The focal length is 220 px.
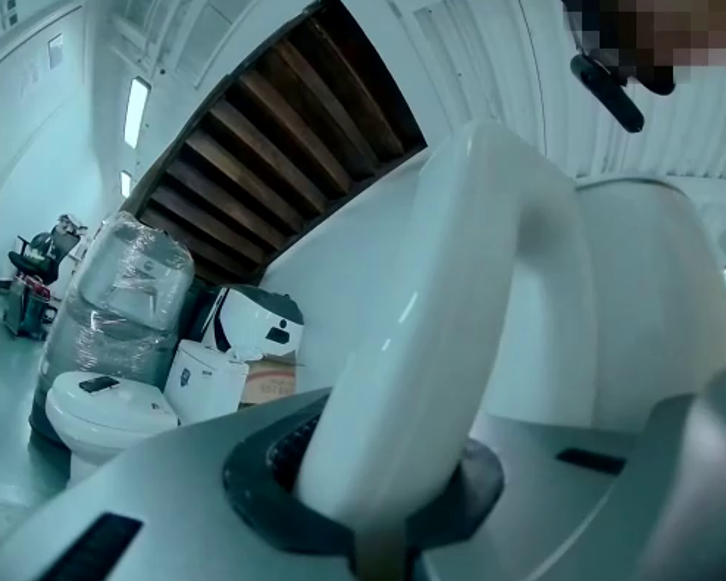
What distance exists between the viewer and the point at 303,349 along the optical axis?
1.570 metres

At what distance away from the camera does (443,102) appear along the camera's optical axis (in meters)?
1.099

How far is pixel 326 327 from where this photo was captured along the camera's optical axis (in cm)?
154.0

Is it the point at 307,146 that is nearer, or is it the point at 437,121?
the point at 437,121

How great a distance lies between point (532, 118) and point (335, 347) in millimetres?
2190

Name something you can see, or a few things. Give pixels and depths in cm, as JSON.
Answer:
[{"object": "white handle", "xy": [446, 324], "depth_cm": 6.7}]

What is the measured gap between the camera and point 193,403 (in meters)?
0.674

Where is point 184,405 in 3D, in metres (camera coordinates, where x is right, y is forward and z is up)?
(-0.692, 0.674, -0.464)

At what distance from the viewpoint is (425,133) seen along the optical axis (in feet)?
4.402

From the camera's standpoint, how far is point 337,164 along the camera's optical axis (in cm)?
161.6

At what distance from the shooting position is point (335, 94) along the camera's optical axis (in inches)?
47.90

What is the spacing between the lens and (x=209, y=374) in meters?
0.710

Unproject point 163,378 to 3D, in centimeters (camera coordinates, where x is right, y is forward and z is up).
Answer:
(-97.2, 83.0, -45.4)

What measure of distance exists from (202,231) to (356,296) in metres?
1.512

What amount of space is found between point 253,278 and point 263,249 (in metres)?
0.394

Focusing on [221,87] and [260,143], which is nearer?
[221,87]

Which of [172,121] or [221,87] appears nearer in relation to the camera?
[221,87]

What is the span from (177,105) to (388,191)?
2.299 metres
